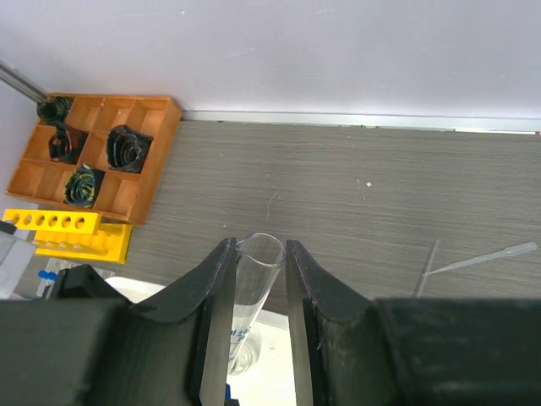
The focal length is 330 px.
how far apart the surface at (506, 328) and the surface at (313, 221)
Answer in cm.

It's about 53.1 cm.

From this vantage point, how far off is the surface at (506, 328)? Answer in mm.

The depth is 33 mm.

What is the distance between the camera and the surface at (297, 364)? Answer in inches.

Roughly 3.7 in from the viewpoint.

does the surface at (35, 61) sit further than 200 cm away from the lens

Nope

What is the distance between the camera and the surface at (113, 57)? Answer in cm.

Its depth is about 59.6 cm.

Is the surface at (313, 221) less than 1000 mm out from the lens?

Yep

